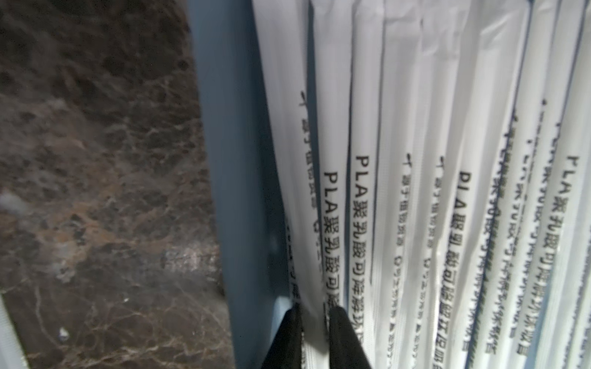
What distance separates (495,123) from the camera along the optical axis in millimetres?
83

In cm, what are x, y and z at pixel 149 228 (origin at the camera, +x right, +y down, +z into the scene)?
(-5.5, 1.6, 9.9)

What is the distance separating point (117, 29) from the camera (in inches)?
3.23

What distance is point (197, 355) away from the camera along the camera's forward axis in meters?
0.113

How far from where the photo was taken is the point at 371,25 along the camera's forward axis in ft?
0.241

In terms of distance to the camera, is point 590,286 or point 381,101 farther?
point 590,286

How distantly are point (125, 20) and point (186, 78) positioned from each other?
0.023 meters

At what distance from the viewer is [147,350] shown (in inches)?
4.38

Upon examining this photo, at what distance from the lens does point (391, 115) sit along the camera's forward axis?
82 mm

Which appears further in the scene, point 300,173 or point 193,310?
point 193,310

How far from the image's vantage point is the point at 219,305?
0.108 meters

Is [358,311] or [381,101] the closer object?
[381,101]

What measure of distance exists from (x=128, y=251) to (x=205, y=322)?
41 mm

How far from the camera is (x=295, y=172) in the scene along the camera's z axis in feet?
0.274

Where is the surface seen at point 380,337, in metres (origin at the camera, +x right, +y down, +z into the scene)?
(0.037, 0.062, 0.108)

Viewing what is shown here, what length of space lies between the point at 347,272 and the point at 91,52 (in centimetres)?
11.4

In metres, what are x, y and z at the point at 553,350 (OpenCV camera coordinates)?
(0.119, 0.072, 0.109)

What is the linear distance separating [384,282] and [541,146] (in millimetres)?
76

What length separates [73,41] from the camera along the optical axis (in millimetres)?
82

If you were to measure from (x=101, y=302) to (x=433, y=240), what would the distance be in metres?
0.133

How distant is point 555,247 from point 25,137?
0.202 meters
